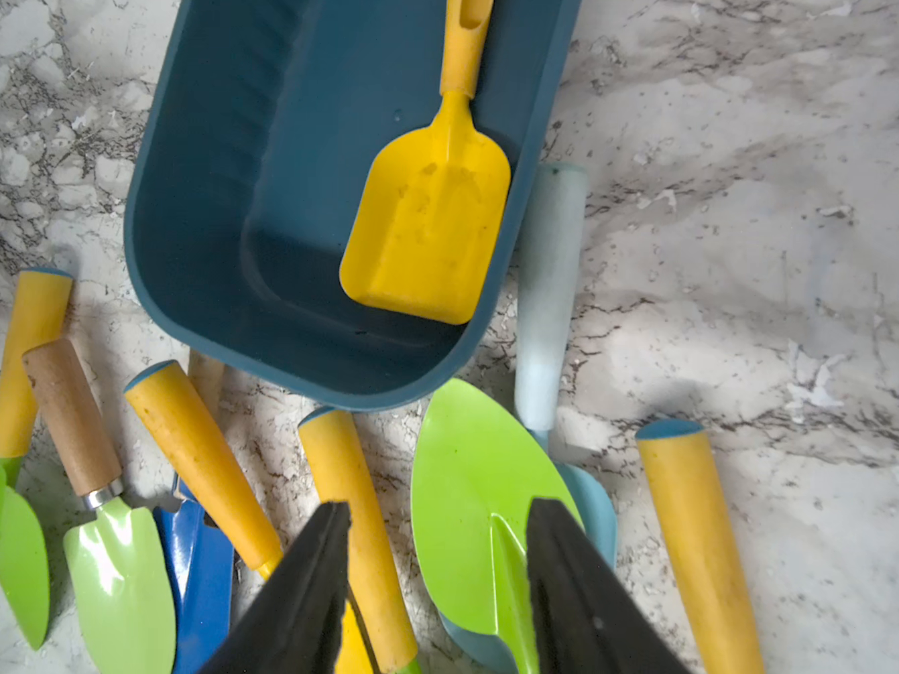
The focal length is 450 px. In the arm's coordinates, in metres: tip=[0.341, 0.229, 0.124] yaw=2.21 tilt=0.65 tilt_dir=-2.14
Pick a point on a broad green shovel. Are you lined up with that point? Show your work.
Broad green shovel: pixel (475, 467)
Going straight down, the gripper lands at: (490, 439)
Offset right in the image ≈ -0.007 m
Offset up in the image ≈ -0.011 m
Image right, in the arm's axes = (cos(yaw), sin(yaw)) = (cos(2.21), sin(2.21)) = (-0.597, 0.803)
Image up, in the arm's axes = (-sin(yaw), cos(yaw)) = (-0.803, -0.597)
Move = offset right × image right + offset up × image up = -0.007 × (-0.597, 0.803) + (-0.011) × (-0.803, -0.597) = (0.013, 0.001) m
New position = tip + move = (0.341, 0.229) + (0.013, 0.001) = (0.354, 0.230) m
Length of the move = √(0.013² + 0.001²) = 0.013 m
Lined up (within 0.02 m)? 0.013 < 0.02, so yes
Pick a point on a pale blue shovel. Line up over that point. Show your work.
Pale blue shovel: pixel (549, 293)
Going straight down, the gripper lands at: (490, 439)
Offset right in the image ≈ 0.025 m
Offset up in the image ≈ 0.056 m
Image right, in the arm's axes = (cos(yaw), sin(yaw)) = (cos(2.21), sin(2.21)) = (-0.597, 0.803)
Image up, in the arm's axes = (-sin(yaw), cos(yaw)) = (-0.803, -0.597)
Move = offset right × image right + offset up × image up = 0.025 × (-0.597, 0.803) + 0.056 × (-0.803, -0.597) = (-0.060, -0.013) m
New position = tip + move = (0.341, 0.229) + (-0.060, -0.013) = (0.281, 0.216) m
Length of the move = √((-0.060)² + (-0.013)²) = 0.061 m
Lined up already (within 0.02 m)? 0.061 ≥ 0.02, so no
